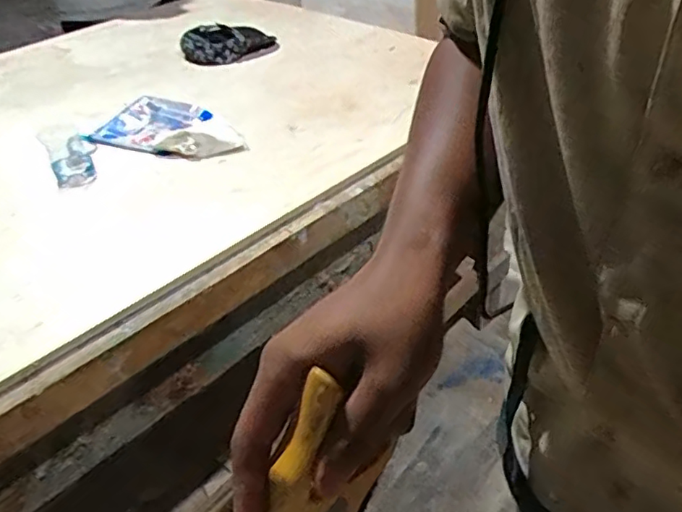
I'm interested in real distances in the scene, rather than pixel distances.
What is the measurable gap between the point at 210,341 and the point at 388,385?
645mm

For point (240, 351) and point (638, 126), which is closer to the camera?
point (638, 126)

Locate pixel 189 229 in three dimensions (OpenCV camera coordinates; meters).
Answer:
(-0.246, -0.042, 0.956)

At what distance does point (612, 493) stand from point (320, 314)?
27.1 cm

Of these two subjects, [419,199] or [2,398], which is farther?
[2,398]

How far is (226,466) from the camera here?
1.37 metres

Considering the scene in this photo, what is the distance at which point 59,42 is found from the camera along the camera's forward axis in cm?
158.6

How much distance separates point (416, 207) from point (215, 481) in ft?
3.95

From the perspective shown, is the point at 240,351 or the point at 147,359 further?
the point at 240,351

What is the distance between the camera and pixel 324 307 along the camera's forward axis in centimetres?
28.5

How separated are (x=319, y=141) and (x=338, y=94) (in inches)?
7.56

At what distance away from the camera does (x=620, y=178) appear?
224 millimetres

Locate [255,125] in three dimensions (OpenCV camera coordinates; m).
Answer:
(-0.161, -0.249, 1.114)

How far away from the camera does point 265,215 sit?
36.64 inches

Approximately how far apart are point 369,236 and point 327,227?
0.505ft

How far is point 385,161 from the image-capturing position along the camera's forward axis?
0.98 metres

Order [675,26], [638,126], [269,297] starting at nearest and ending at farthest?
[675,26]
[638,126]
[269,297]

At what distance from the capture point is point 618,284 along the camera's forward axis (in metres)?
0.24

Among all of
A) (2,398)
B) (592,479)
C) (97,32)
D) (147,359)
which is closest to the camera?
(592,479)

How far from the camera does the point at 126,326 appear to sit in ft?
2.41

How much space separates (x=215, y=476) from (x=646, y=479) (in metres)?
1.16

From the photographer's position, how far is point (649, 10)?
186 mm

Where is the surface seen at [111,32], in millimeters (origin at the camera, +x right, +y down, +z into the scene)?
(-628, -613, 1650)
